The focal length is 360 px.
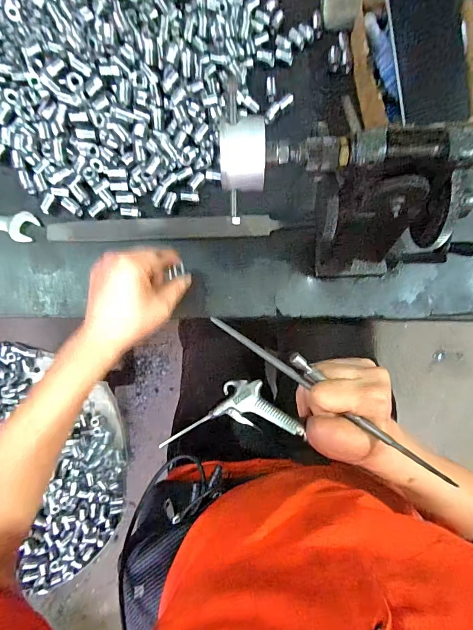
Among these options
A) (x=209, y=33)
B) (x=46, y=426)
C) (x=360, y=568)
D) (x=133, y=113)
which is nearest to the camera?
(x=360, y=568)

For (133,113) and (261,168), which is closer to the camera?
(261,168)

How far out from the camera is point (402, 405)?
984 mm

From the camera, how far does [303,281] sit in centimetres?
41.2

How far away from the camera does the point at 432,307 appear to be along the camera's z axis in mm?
409

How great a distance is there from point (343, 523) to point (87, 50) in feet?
1.714

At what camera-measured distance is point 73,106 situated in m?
0.417

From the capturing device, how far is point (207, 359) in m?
0.531

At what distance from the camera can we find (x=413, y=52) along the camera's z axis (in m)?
0.415

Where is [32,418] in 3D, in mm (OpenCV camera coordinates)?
(-163, 86, 291)

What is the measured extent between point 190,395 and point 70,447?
21.2cm

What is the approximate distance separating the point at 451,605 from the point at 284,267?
326mm

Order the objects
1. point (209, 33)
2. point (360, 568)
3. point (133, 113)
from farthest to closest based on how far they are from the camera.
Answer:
point (209, 33), point (133, 113), point (360, 568)

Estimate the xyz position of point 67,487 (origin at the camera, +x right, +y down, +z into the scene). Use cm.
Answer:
(-25.9, 27.1, 54.2)

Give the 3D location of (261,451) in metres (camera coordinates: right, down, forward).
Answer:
(0.034, 0.187, 0.461)

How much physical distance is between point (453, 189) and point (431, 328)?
0.773 meters

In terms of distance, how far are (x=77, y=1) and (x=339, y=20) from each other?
11.90 inches

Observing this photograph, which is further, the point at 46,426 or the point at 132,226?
the point at 132,226

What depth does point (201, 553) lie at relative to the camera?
31.8 centimetres

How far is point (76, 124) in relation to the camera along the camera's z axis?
42.0cm

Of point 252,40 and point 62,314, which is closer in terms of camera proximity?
point 62,314

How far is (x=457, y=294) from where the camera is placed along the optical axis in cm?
41.3

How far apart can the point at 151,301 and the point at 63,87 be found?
0.266 m
